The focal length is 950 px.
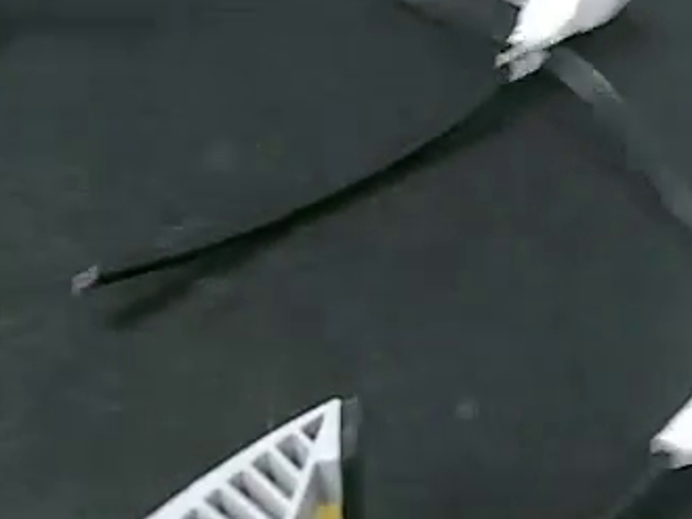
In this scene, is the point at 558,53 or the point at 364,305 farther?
the point at 558,53

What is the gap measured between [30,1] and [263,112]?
0.074 meters

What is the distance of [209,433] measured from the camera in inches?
7.50

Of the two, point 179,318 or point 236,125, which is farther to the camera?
point 236,125

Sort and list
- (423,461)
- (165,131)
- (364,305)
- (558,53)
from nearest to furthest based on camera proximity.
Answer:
(423,461), (364,305), (165,131), (558,53)

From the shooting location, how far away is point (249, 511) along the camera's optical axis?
4.22 inches

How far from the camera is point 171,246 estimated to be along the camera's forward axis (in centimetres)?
21.8

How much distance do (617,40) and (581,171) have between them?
0.194 feet

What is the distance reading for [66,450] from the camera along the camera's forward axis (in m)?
0.186

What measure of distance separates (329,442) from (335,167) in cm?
12.8

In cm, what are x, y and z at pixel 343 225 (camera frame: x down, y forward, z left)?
(-0.8, 22.7, 0.0)

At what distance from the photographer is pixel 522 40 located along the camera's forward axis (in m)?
0.259

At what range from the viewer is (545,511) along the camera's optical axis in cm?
18.7

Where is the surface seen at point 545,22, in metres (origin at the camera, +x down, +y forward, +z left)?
(-0.065, 0.260, -0.055)

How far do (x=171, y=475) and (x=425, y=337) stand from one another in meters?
0.061

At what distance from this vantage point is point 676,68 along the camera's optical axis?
27.7 cm

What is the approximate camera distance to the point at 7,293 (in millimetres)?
207

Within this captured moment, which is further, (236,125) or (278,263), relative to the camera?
(236,125)

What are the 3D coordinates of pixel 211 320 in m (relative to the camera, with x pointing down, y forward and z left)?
(0.013, 0.207, 0.029)

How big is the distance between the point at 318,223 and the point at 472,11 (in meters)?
0.096

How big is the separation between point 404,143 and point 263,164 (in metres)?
0.037

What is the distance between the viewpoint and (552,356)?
0.210m

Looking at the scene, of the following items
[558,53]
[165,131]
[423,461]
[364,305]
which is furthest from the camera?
[558,53]
